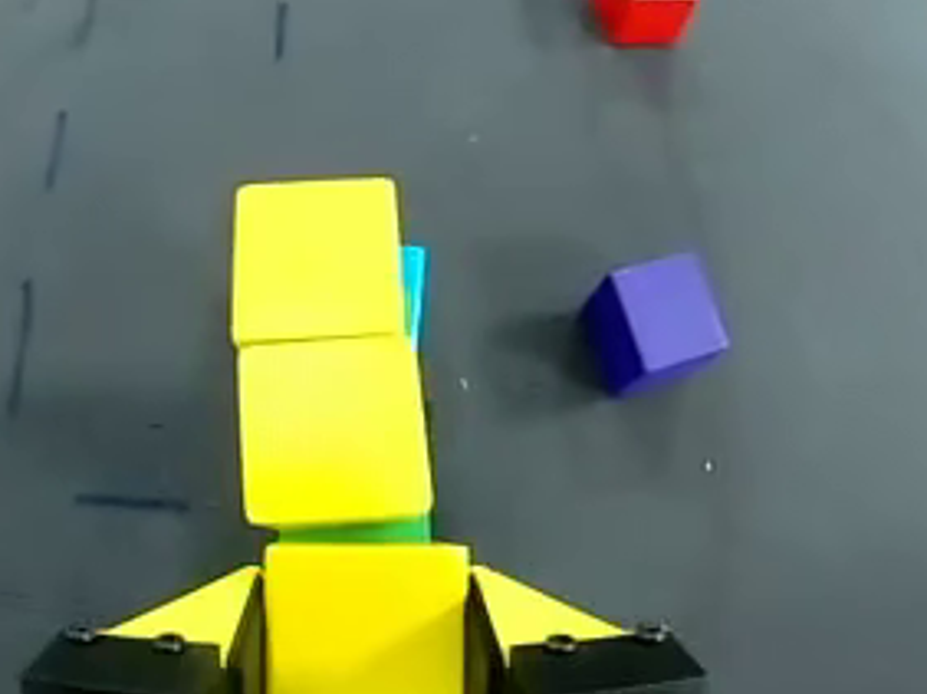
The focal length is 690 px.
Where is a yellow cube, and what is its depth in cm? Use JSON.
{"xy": [313, 264], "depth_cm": 12.2}
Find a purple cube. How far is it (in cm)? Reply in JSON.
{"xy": [649, 323], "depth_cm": 18.0}
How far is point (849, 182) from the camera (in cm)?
23.3
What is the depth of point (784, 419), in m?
0.200
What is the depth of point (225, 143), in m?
0.237
